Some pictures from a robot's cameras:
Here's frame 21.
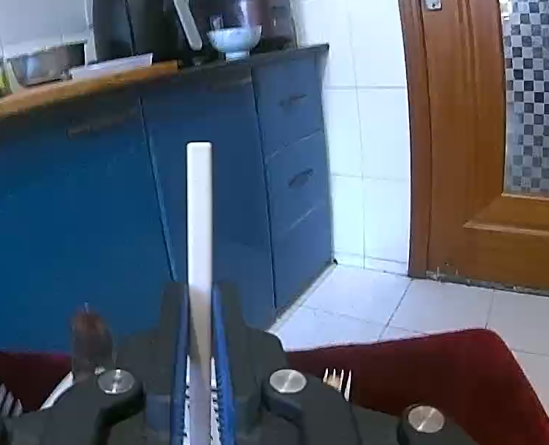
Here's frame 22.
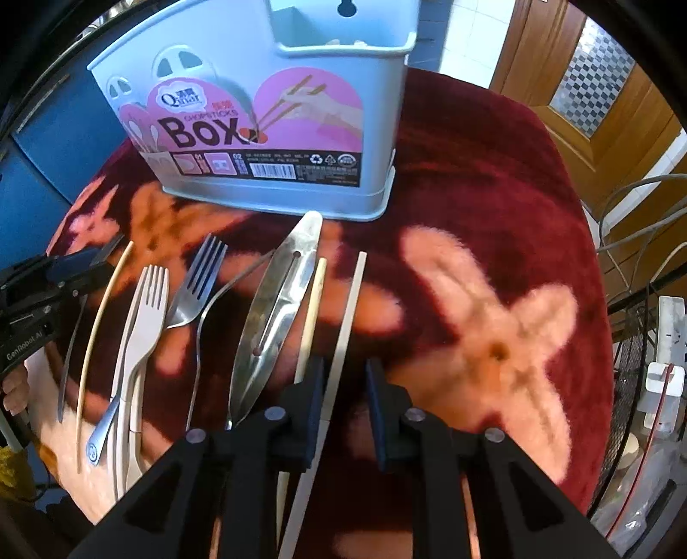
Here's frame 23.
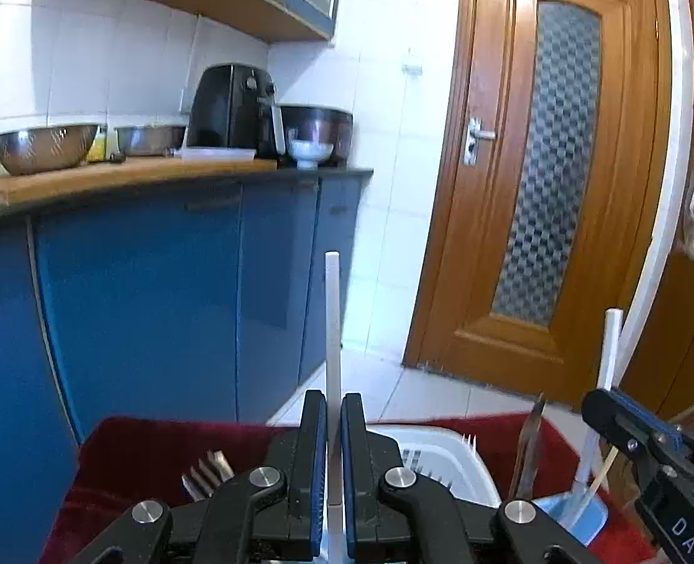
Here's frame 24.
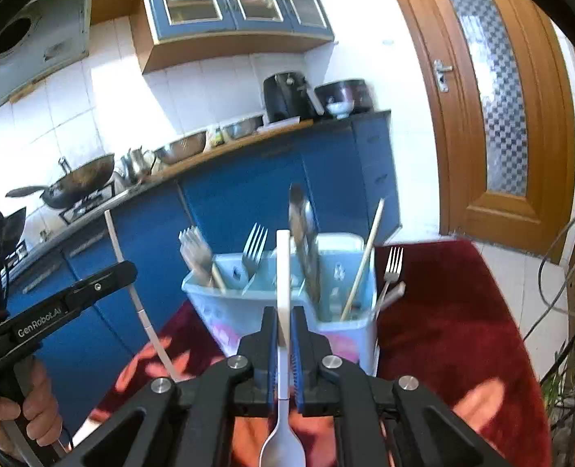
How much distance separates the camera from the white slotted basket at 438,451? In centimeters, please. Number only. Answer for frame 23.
29.8
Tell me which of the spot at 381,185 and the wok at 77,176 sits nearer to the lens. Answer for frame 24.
wok at 77,176
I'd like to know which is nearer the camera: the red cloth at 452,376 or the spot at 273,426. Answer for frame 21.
spot at 273,426
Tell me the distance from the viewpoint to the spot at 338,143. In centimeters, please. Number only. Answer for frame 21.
152.3
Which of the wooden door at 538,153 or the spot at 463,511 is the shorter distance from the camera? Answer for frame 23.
spot at 463,511
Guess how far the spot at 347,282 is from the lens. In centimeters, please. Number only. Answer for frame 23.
160.8
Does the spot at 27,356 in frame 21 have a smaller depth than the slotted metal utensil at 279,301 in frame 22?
no
